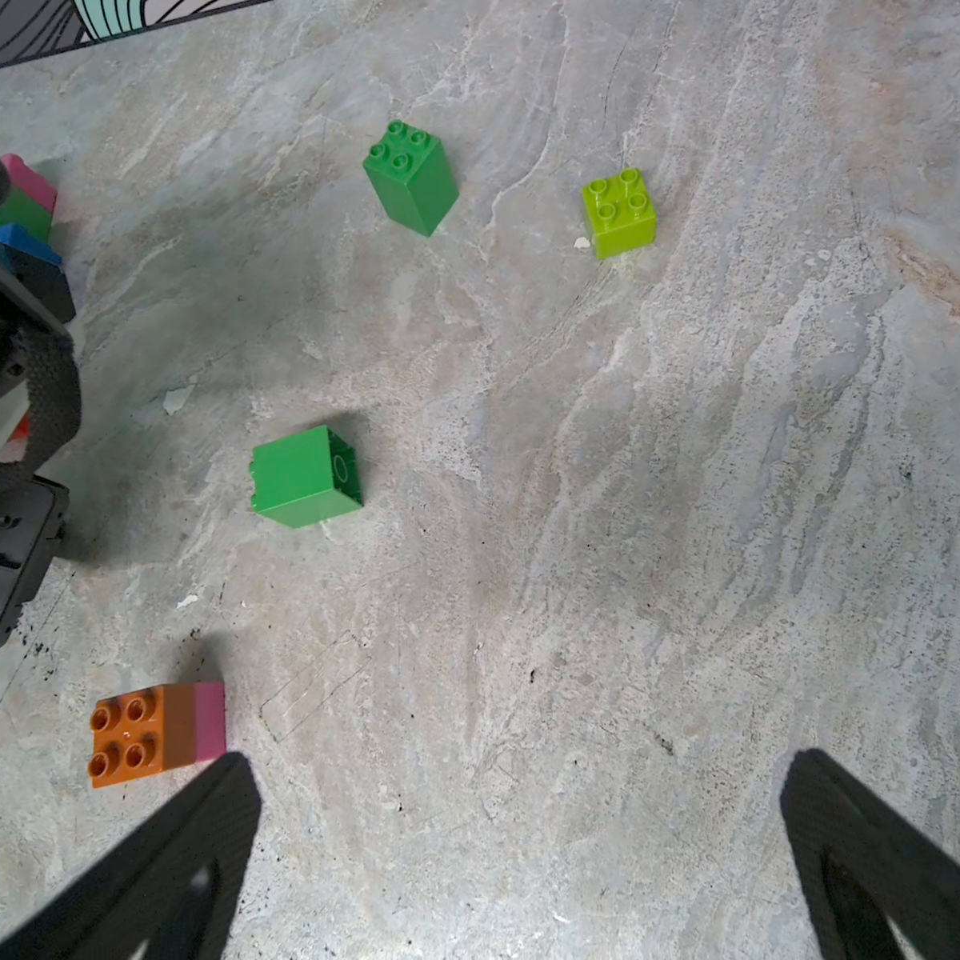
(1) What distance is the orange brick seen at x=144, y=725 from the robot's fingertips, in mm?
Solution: 202
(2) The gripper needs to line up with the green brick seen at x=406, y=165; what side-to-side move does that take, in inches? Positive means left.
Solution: 2.3
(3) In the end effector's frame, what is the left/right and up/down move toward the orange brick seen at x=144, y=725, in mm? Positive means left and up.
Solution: (152, -98)
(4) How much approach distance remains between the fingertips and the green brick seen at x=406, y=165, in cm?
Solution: 26.3
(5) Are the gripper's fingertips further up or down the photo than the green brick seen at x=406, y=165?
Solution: down
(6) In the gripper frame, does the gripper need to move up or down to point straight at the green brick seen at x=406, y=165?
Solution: up
